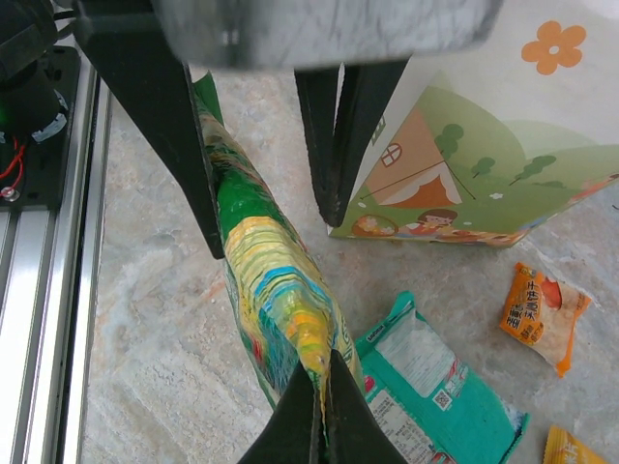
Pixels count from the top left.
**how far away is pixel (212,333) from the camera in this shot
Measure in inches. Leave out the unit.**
12

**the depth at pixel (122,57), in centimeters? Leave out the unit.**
8

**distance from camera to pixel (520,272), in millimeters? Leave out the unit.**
400

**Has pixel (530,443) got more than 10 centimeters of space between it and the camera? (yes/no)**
yes

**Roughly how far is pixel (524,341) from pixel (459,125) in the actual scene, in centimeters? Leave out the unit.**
24

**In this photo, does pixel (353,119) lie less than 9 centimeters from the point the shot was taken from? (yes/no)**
no

